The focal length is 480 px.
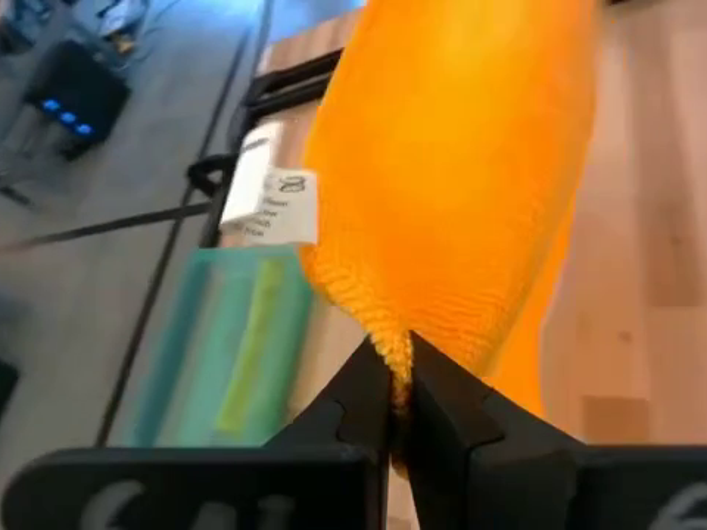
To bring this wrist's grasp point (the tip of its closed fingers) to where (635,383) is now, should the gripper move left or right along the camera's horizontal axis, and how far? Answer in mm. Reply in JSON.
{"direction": "right", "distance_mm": 210}

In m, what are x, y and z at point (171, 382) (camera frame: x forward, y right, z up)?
(0.603, -0.234, -0.150)

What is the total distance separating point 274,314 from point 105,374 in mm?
1961

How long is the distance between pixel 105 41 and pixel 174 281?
2871mm

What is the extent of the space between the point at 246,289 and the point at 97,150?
10.859ft

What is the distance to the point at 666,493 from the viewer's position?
0.116 ft

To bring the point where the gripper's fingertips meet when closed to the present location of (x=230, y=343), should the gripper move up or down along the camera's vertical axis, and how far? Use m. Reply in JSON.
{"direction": "down", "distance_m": 0.080}

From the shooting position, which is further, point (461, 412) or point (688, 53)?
point (688, 53)

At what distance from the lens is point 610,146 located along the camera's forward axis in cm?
47.2

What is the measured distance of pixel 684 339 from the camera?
1.203 feet

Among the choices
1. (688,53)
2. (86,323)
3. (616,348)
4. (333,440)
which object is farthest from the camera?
(86,323)

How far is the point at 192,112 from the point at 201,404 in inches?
109.60

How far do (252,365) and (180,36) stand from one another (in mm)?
3927

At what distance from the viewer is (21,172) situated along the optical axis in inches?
138.38

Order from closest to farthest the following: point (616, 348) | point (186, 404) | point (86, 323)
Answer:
point (616, 348) → point (186, 404) → point (86, 323)

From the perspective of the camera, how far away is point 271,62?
0.890 metres

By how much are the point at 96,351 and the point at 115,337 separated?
0.125m

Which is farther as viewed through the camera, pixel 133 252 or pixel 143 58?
pixel 143 58

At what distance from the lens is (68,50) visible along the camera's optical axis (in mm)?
3370

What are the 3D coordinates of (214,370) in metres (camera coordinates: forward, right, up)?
(0.596, -0.176, -0.133)

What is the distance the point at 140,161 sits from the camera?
9.772ft

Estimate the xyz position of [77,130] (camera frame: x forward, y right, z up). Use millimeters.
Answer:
(3431, -2021, 984)

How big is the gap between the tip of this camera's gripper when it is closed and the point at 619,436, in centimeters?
33.2

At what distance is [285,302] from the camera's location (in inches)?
20.69

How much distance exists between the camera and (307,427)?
6.3 centimetres

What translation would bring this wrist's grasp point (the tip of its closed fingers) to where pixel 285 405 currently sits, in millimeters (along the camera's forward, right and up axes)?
(401, -82, -131)

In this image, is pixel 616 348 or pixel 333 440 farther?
pixel 616 348
